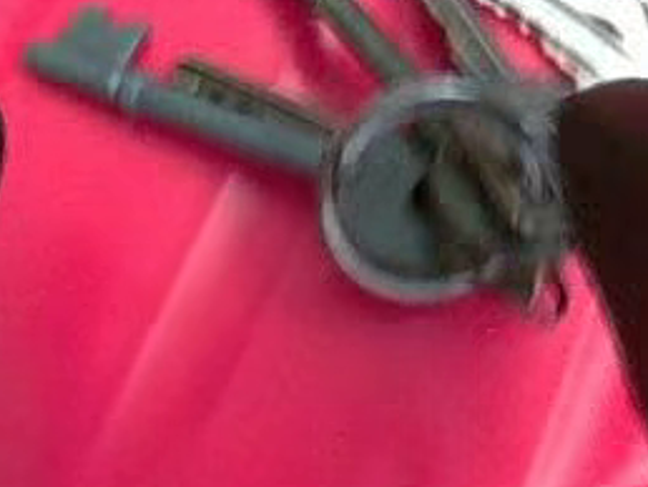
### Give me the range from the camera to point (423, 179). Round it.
The camera is separated from point (423, 179) by 12 centimeters.

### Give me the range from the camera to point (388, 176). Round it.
The camera is separated from point (388, 176) by 12 centimeters.

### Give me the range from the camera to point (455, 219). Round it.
The camera is separated from point (455, 219) by 12 centimeters.

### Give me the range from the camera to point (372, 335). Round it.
The camera is separated from point (372, 335) by 13 centimeters.

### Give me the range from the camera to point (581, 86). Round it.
The camera is separated from point (581, 86) by 14 centimeters.

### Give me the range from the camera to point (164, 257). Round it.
The camera is separated from point (164, 257) by 13 centimeters.

